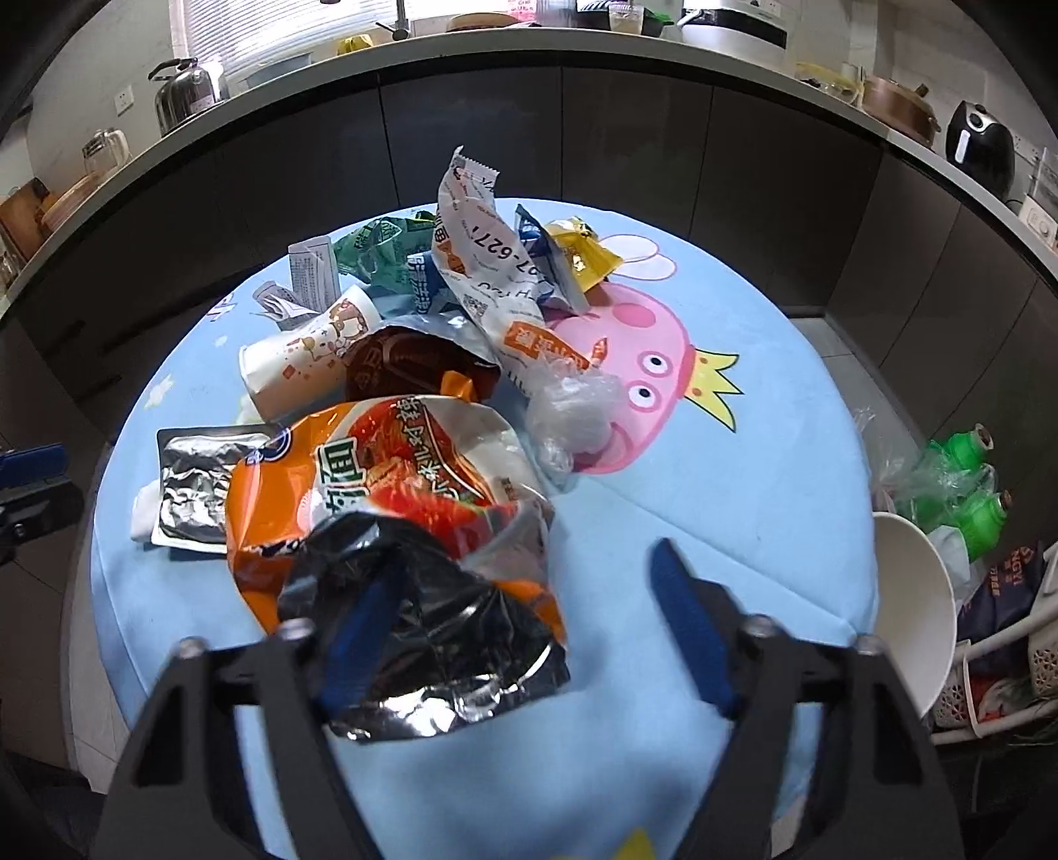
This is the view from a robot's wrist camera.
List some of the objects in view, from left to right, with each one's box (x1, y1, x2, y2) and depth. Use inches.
- silver foil packet: [151, 425, 278, 554]; 6.4 in
- orange noodle package: [226, 395, 564, 641]; 6.8 in
- white paper cup: [239, 284, 381, 421]; 6.5 in
- black plastic wrapper: [278, 513, 569, 742]; 4.7 in
- green plastic wrapper: [334, 210, 435, 294]; 8.8 in
- brown plastic wrapper: [346, 312, 501, 402]; 7.1 in
- white plastic wrapper: [432, 148, 619, 484]; 7.6 in
- crumpled clear plastic bag: [526, 355, 623, 487]; 6.7 in
- yellow snack wrapper: [546, 216, 624, 293]; 10.0 in

